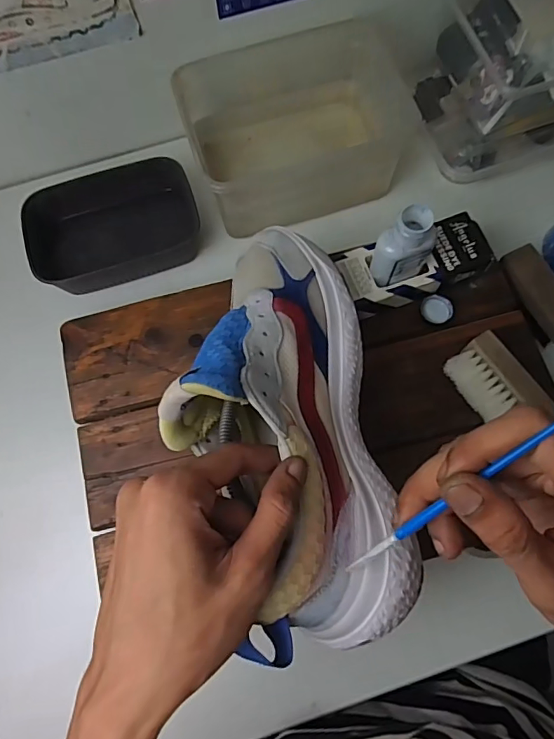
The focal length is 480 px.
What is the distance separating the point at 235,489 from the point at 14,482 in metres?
0.342

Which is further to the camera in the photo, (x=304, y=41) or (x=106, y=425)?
(x=304, y=41)

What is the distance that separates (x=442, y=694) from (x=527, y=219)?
0.503 metres

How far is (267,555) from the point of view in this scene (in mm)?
226

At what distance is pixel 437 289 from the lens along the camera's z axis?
1.437 feet

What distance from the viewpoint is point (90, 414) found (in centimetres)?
43.3

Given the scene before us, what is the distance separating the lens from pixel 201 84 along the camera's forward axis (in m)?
0.493

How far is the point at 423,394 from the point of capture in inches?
16.60

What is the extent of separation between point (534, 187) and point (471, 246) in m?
0.198

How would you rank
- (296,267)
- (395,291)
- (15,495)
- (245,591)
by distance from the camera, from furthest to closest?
(15,495) > (395,291) > (296,267) > (245,591)

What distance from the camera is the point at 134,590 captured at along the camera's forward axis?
213 mm

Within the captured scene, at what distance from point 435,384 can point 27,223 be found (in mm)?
426

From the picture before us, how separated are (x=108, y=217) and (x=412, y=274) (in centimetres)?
32.8

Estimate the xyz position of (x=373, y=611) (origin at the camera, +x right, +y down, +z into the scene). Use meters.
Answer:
(0.054, 0.135, 0.270)

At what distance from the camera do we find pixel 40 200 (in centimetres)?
48.8

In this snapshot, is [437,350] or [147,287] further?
[147,287]

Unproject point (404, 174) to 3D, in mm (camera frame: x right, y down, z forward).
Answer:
(140, -214, 532)

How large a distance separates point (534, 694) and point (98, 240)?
2.067 ft

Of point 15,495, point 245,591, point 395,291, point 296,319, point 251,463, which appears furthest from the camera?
point 15,495

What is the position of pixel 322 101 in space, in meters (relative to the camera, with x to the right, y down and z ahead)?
(0.050, -0.290, 0.523)

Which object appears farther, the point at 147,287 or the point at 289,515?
the point at 147,287

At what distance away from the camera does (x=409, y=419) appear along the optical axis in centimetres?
41.9

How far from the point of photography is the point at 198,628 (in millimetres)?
207
